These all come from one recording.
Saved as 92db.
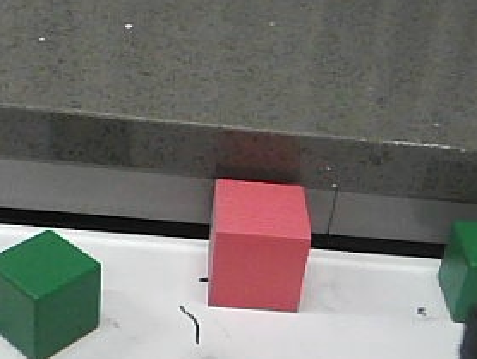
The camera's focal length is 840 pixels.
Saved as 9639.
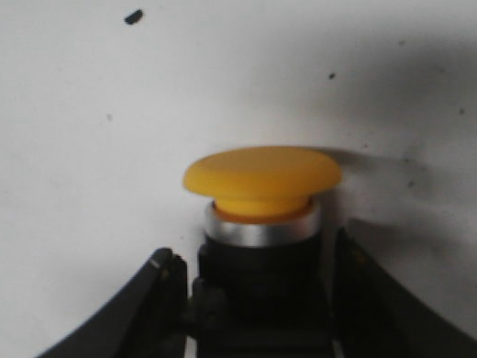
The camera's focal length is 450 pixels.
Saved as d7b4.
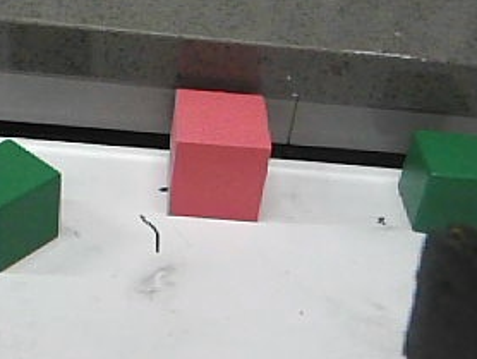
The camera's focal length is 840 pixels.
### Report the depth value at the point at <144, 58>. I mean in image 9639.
I'd say 131 mm.

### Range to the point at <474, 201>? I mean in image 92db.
Roughly 588 mm from the viewpoint.

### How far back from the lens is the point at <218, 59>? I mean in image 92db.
It's 643 mm away.

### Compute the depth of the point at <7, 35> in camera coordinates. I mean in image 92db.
About 635 mm.

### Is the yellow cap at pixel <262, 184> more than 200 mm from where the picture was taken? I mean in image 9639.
No

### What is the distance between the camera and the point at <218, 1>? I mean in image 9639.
The depth is 122 mm.

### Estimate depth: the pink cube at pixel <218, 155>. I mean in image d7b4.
Maybe 515 mm.

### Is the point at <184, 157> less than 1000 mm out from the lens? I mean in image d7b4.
Yes

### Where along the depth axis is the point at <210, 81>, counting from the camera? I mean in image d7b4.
567 mm from the camera.

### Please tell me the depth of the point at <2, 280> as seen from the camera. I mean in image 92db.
The point at <2, 280> sits about 476 mm away.

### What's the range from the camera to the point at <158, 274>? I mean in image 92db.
It's 565 mm away.

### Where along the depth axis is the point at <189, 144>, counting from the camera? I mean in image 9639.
Looks like 133 mm.

